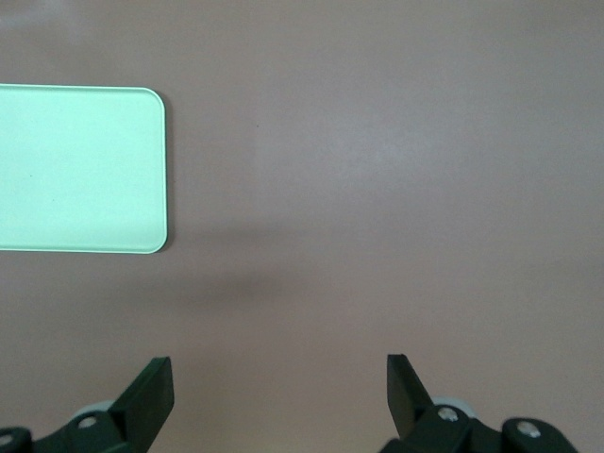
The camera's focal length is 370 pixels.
> what's the real distance the table at <277, 378> to the spot at <473, 379>
Answer in cm.
34.2 cm
> What is the distance between the camera and the table at <277, 378>? Answer in cm.
63.5 cm
> At what distance from the camera does the spot at <380, 222> appear? Answer in cm.
60.3 cm
